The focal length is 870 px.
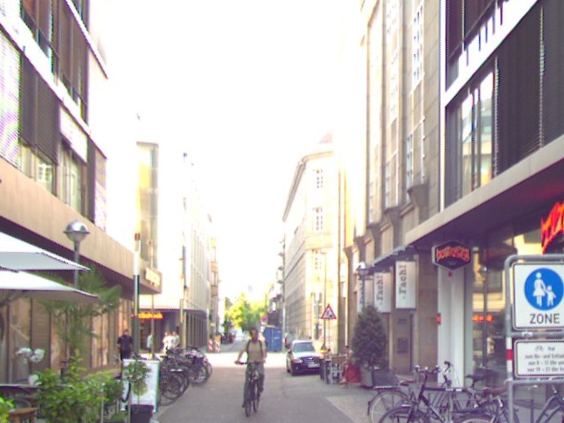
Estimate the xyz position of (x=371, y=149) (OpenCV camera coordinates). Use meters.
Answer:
(4.21, -2.74, 40.88)

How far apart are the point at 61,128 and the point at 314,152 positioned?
54536 millimetres

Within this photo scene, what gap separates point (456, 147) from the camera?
907 inches

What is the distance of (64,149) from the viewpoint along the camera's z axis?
28.4 metres

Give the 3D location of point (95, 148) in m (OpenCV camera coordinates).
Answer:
(-6.64, -2.14, 32.98)

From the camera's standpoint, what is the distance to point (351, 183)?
4658cm

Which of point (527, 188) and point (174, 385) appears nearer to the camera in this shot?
point (527, 188)

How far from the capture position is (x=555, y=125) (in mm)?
15261

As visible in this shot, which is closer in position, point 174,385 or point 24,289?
point 24,289

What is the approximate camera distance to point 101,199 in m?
35.1

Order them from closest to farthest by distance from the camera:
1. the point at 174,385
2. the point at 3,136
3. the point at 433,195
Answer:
the point at 3,136, the point at 174,385, the point at 433,195

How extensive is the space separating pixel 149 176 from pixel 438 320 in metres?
48.1

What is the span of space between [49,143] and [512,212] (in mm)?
13857

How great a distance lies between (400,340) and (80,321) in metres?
16.5

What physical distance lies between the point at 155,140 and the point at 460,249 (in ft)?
177

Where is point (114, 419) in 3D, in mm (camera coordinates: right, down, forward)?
(-2199, 2689, 11584)

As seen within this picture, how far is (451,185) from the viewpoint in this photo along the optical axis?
23269mm

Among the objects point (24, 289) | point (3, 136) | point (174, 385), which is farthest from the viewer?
point (174, 385)

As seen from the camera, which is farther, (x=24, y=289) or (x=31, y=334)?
(x=31, y=334)

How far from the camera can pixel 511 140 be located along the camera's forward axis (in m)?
17.7

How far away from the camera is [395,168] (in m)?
33.8

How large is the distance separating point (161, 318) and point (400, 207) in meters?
42.8

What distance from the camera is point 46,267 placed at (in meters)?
10.7
